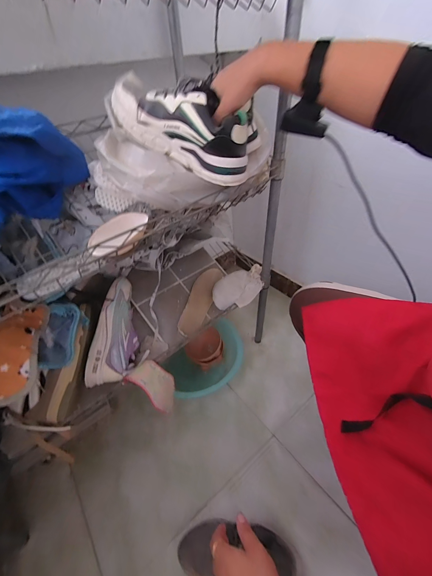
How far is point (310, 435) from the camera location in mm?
739

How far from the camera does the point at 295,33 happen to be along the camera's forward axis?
426 mm

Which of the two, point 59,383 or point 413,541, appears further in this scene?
point 59,383

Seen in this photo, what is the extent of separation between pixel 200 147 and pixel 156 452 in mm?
803

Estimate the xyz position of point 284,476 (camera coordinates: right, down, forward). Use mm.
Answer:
(182, 501, 678)

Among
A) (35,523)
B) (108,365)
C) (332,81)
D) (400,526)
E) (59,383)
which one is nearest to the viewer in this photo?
(332,81)

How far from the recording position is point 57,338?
20.09 inches

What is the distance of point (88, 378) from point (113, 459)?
363 mm

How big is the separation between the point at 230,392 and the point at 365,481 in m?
0.464

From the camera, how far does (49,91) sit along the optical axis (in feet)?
1.725

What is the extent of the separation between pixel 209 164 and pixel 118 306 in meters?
0.376

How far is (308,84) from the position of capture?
346 millimetres

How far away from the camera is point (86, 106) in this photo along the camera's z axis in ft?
1.868

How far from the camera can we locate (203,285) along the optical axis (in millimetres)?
771

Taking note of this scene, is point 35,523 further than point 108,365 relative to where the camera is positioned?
Yes

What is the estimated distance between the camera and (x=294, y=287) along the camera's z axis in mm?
1118

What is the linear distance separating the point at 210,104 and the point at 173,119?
0.070 m

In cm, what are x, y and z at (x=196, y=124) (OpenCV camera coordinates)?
(-3.0, -25.5, 39.8)

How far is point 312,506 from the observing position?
2.040ft

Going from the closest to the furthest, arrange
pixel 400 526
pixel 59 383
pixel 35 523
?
pixel 400 526, pixel 59 383, pixel 35 523

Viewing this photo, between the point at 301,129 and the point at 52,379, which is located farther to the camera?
the point at 52,379

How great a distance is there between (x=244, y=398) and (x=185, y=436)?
215 mm

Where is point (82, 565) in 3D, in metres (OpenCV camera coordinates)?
(-0.310, 0.646, 0.592)
